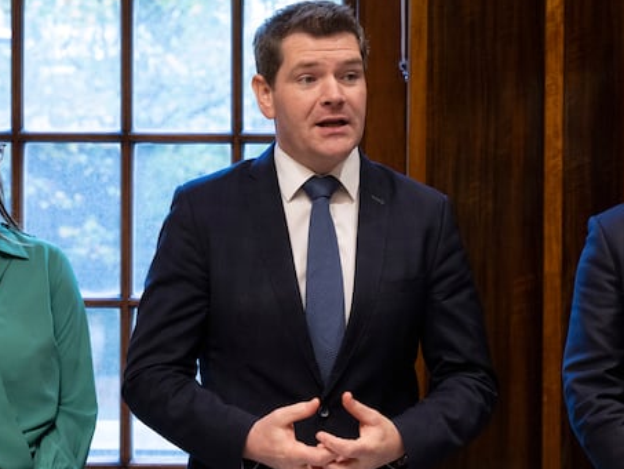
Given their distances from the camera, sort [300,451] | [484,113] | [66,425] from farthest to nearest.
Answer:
[484,113] > [66,425] > [300,451]

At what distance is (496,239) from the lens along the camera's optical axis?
3.01 m

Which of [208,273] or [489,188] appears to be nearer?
[208,273]

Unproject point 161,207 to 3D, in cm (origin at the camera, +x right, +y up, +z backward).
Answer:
(-39, 7, -328)

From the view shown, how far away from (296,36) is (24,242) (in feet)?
2.51

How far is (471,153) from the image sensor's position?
3007mm

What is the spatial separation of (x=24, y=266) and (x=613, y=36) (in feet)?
4.81

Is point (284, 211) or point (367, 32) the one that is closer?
point (284, 211)

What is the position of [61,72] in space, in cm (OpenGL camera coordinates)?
(-65, 42, -328)

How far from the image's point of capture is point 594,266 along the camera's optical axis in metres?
2.37

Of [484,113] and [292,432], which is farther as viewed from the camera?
[484,113]

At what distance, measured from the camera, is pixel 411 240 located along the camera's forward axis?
2.32 m

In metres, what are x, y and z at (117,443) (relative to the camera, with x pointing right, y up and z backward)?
(-0.51, -0.54, -3.28)

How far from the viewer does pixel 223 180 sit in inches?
94.0

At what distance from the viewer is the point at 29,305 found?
2557mm

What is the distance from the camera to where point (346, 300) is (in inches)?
89.9

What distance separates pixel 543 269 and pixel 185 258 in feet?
3.39

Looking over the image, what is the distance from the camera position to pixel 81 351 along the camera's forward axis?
2.61 m

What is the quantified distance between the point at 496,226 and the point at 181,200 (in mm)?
956

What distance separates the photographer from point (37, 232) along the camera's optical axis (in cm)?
331

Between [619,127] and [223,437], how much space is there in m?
1.35

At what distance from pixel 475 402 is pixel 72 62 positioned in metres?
1.57

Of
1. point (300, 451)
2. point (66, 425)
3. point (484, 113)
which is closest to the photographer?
point (300, 451)
